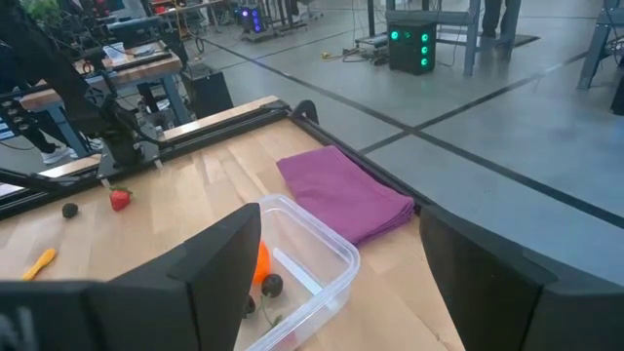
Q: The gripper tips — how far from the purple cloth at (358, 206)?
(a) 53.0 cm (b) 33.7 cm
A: (b) 33.7 cm
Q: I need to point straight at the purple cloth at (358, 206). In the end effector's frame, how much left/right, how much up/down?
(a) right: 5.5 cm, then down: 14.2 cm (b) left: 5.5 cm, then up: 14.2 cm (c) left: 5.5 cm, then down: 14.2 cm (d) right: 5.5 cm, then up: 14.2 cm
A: (a) right: 5.5 cm, then down: 14.2 cm
